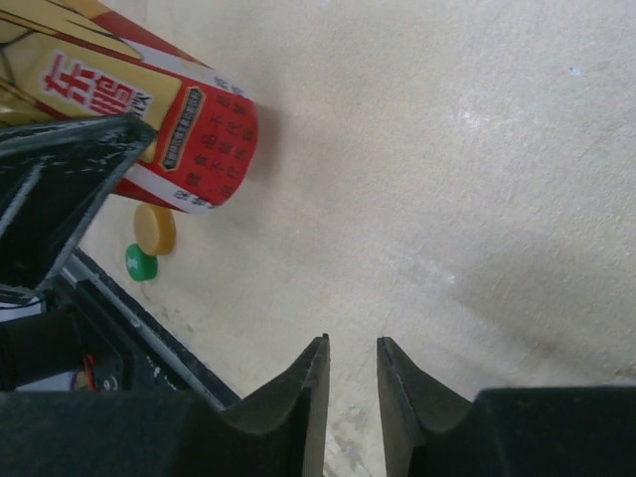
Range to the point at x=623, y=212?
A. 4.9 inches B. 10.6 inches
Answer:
A
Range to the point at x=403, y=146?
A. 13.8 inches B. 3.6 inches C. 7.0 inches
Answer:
C
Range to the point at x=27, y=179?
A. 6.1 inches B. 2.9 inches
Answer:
A
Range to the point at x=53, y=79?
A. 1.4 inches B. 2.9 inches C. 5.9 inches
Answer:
C
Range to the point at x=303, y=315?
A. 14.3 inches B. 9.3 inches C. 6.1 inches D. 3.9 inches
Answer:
B
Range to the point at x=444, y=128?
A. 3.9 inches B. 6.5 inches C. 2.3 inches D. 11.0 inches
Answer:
B
